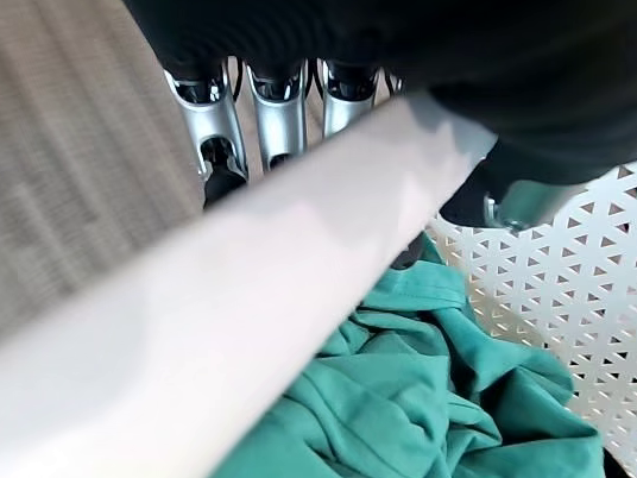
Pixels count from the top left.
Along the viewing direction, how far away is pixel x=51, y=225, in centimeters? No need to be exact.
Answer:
~58 centimeters.
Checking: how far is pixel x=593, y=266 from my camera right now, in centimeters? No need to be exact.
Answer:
~20 centimeters.
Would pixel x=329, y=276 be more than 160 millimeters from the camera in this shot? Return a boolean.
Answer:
False
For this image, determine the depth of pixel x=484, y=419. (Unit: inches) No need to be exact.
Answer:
~6 inches.
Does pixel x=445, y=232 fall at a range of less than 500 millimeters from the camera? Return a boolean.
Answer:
True
